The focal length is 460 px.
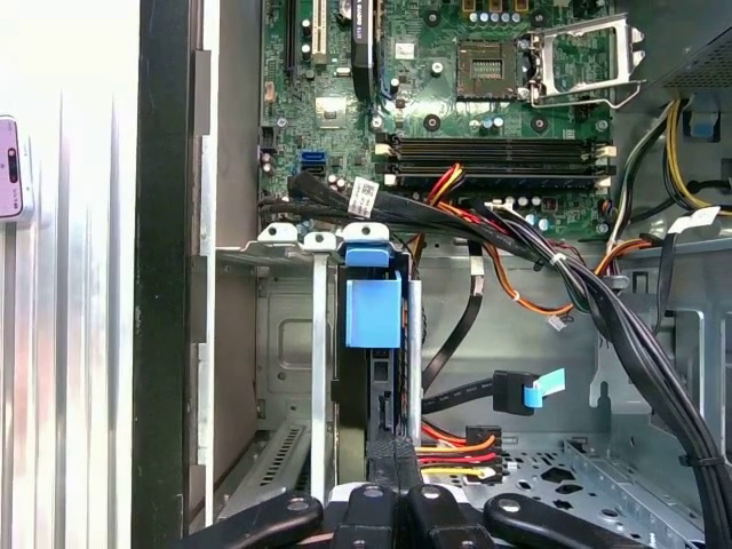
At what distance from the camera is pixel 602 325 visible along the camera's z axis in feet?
0.774

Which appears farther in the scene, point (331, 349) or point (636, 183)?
point (636, 183)

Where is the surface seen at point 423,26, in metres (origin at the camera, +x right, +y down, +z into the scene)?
(0.042, -0.178, 0.317)

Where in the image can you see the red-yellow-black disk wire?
(459,443)

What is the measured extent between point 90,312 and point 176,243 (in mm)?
225

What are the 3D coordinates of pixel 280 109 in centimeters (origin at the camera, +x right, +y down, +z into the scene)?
(-5.8, -11.9, 31.8)

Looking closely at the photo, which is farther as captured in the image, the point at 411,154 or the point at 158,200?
the point at 411,154

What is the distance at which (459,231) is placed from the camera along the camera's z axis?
0.827ft

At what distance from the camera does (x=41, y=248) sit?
33.5cm

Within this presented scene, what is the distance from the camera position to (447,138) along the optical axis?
1.015 ft

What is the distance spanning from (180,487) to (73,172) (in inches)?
10.98

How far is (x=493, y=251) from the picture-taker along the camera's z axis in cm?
27.8

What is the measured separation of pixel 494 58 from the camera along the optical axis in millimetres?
314

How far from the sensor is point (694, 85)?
28.0cm

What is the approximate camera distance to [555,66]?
0.311m

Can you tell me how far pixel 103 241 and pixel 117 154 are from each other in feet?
0.215

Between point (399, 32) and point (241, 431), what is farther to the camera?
point (399, 32)
